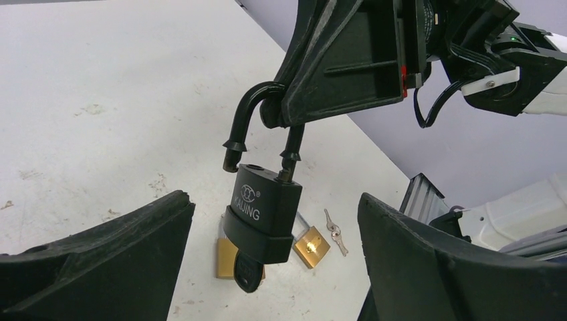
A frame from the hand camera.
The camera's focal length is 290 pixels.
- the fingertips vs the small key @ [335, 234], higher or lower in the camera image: Higher
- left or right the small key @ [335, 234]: Right
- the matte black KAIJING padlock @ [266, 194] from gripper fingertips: 0.4 cm
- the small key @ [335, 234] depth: 51.4 cm
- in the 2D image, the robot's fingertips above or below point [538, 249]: Above
